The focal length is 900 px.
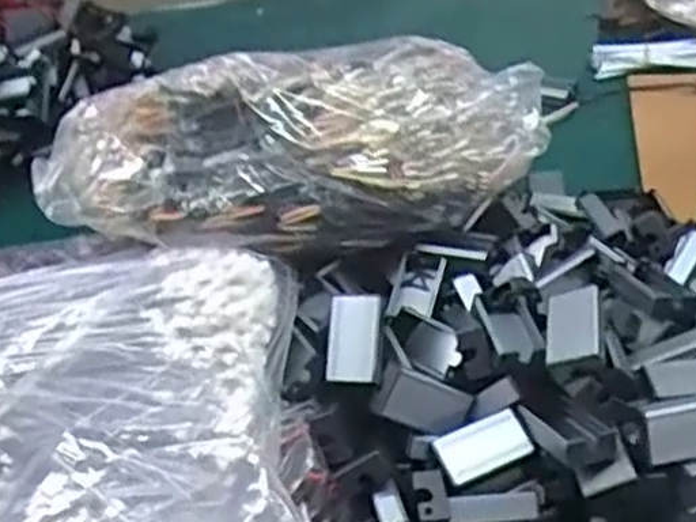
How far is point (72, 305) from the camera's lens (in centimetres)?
54.4

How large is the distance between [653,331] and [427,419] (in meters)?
0.15

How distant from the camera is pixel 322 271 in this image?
1.895 ft

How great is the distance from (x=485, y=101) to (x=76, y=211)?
274 millimetres

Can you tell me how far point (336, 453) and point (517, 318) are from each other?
13.1 cm

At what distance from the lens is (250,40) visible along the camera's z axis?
3.510ft

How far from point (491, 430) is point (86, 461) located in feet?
0.69

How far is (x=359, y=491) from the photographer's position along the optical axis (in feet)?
1.61

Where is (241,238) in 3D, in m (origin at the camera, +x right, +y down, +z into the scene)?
(-0.066, -0.014, 0.563)

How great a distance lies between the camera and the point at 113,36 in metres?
0.88

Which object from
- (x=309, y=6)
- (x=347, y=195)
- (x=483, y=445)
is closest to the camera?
(x=483, y=445)

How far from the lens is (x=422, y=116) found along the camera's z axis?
569 mm

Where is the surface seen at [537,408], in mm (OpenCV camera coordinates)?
(105, 82, 497)

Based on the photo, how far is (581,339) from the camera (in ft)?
1.56

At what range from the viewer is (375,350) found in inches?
19.92

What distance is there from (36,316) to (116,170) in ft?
0.34

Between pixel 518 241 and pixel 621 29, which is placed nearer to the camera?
pixel 518 241

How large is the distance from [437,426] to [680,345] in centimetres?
14.7

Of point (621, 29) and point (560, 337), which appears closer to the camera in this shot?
point (560, 337)

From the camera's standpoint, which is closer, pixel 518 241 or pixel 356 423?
pixel 356 423

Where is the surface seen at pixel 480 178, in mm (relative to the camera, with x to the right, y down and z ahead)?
(86, -54, 587)

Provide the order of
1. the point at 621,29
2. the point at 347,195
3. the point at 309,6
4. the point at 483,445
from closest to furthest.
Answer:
the point at 483,445 → the point at 347,195 → the point at 621,29 → the point at 309,6

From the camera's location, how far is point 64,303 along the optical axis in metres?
0.55
